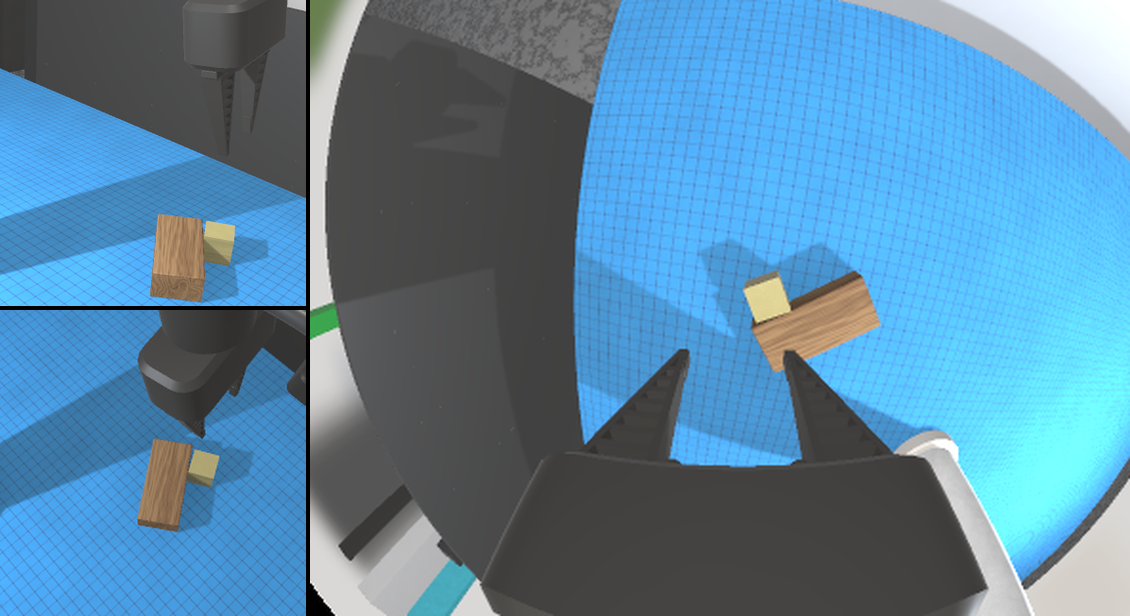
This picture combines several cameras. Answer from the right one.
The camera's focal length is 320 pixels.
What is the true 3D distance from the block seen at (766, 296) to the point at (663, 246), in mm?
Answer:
That's roughly 101 mm.
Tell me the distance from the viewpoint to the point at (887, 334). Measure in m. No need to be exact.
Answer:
Its depth is about 0.27 m.
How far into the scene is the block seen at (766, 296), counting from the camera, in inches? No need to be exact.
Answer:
10 in.
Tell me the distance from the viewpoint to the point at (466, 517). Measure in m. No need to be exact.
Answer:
0.44 m, roughly.
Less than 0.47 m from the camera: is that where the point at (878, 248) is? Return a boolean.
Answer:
true
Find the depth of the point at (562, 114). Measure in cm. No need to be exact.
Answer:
Depth: 58 cm.
